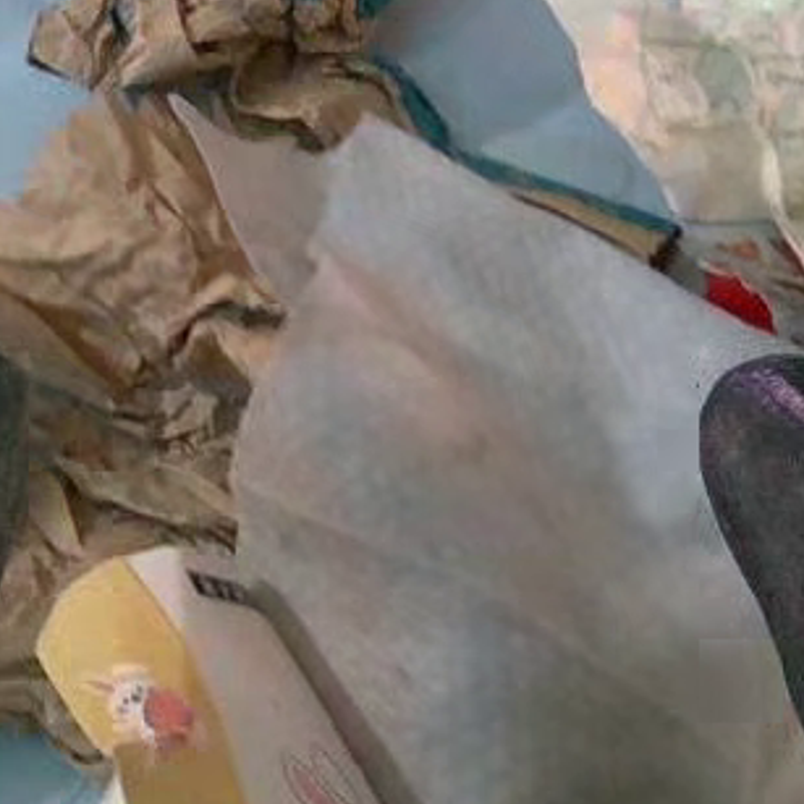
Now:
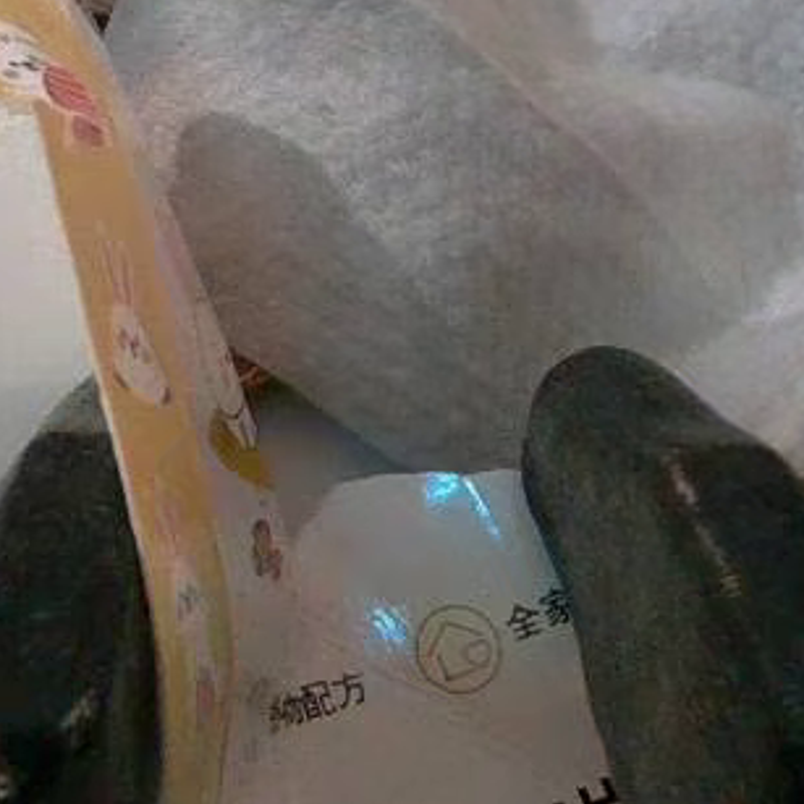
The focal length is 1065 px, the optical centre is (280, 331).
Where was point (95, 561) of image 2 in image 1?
on the gripper
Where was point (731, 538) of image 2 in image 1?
on the gripper
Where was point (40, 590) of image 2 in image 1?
on the gripper
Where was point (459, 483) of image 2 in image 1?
out of view
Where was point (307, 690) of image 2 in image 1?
out of view
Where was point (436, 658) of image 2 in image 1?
out of view
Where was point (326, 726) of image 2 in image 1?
out of view
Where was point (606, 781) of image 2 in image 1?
out of view
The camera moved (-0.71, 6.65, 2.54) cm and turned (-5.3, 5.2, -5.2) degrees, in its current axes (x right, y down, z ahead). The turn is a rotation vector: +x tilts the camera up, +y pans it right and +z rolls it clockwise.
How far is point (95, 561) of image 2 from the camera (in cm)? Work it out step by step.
In image 1: it moves with the camera, so can't triangulate
Estimated depth: about 6.2 cm
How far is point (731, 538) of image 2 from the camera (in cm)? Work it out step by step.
In image 1: it moves with the camera, so can't triangulate
Estimated depth: about 6.5 cm
